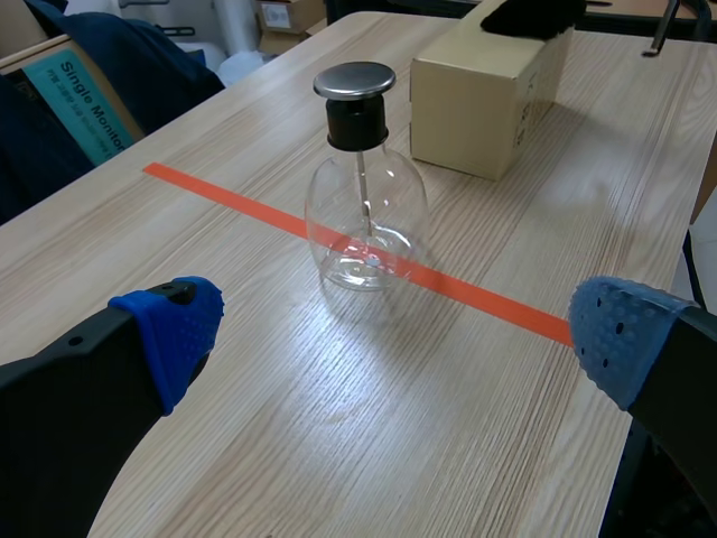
Operator: What's the distance to the electroscope seen at (364, 214) from the camera position? Answer in a sentence.
Robot: The electroscope seen at (364, 214) is at a depth of 30.2 centimeters.
Operator: How much further from the lens than the wooden table seen at (281, 450) is the spot at (243, 360)? Answer in a sentence.
Robot: The front-to-back separation from the wooden table seen at (281, 450) back to the spot at (243, 360) is 4.7 centimeters.
Operator: From the wooden table seen at (281, 450), how far is the electroscope seen at (364, 214)? Answer in a sentence.
Robot: The wooden table seen at (281, 450) and the electroscope seen at (364, 214) are 16.1 centimeters apart.
Operator: What's the depth to the spot at (641, 349)? Answer in a sentence.
Robot: Measured from the camera, the spot at (641, 349) is 8.7 centimeters away.
Operator: How much distance separates the camera from the spot at (366, 291)? Answer in a sentence.
Robot: The camera sees the spot at (366, 291) at a depth of 34.9 centimeters.
Operator: Which one is closer to the lens, the spot at (465, 92) or the spot at (466, 319), in this image? Answer in a sentence.
Robot: Out of the spot at (465, 92) and the spot at (466, 319), closest to the camera is the spot at (466, 319).
Operator: Estimate the camera's range to the spot at (204, 433). Answer in a sentence.
Robot: In camera coordinates, the spot at (204, 433) has a depth of 28.5 centimeters.
